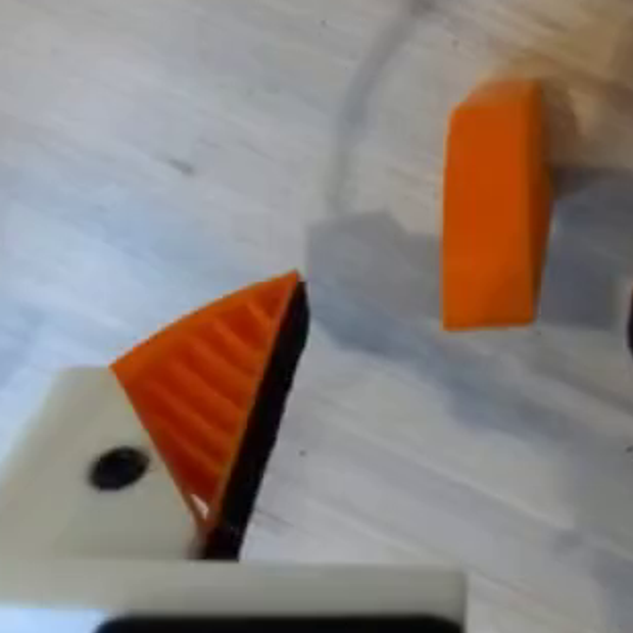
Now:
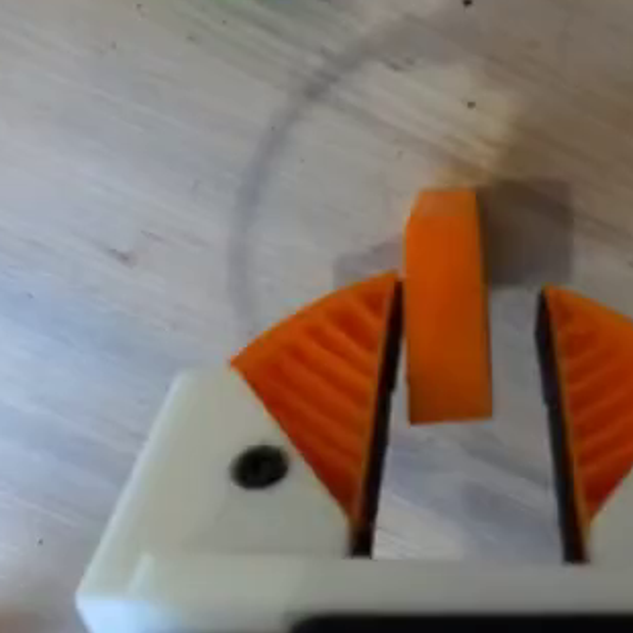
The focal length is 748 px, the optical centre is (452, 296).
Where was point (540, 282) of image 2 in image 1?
[612, 184]
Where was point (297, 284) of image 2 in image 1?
[355, 192]
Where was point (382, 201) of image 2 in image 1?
[440, 99]
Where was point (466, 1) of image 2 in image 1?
out of view
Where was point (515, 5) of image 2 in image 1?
out of view
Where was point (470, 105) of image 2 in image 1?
out of view
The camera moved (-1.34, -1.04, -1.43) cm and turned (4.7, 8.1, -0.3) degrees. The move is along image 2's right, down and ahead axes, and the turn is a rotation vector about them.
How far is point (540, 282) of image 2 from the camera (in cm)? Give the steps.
Match in image 1: (612, 184)
Lens distortion: small
Without the rotation = (612, 184) rotated by (-4.7, -8.1, 0.3) degrees = (503, 248)
Disparity in x = 503 - 540 = -37 px
Pixels from centre = 503 - 452 = 51 px
Depth = (focal length * move right - pixels from centre * move ahead) / disparity = (748 * (-1.34) - 51 * (-1.43)) / (-37) = (-1002.32 - (-72.93)) / (-37) = -929.39 / (-37) = 25.1 cm
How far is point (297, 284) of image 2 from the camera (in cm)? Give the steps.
Match in image 1: (355, 192)
Lens distortion: small
Without the rotation = (355, 192) rotated by (-4.7, -8.1, 0.3) degrees = (246, 251)
Disparity in x = 246 - 297 = -51 px
Pixels from centre = 246 - 452 = -206 px
Depth = (focal length * move right - pixels from centre * move ahead) / disparity = (748 * (-1.34) - (-206) * (-1.43)) / (-51) = (-1002.32 - 294.58) / (-51) = -1296.9 / (-51) = 25.4 cm
